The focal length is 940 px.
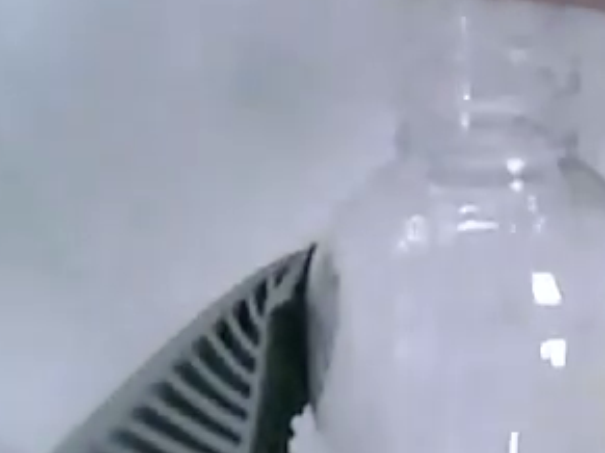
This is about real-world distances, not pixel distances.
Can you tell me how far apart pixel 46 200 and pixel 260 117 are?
0.161 ft

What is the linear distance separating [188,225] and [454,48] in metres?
0.068

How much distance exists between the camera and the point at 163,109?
0.206 m

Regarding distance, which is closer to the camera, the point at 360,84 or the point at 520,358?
the point at 520,358

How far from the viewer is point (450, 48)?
0.196 meters

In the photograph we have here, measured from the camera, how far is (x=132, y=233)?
0.685 ft

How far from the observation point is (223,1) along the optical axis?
203mm

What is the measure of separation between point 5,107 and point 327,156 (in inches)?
2.76

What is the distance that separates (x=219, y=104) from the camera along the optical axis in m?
0.205

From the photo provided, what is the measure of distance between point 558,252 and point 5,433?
0.472 feet

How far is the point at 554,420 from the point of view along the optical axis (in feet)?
0.363

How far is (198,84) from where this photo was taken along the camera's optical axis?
0.205 m

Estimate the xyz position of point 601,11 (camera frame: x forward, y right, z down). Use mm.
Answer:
(191, 63, -46)

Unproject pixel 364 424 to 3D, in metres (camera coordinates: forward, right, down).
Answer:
(0.117, 0.008, 0.024)

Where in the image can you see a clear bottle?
(485, 445)

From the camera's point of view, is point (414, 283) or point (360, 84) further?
point (360, 84)

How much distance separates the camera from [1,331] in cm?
21.4
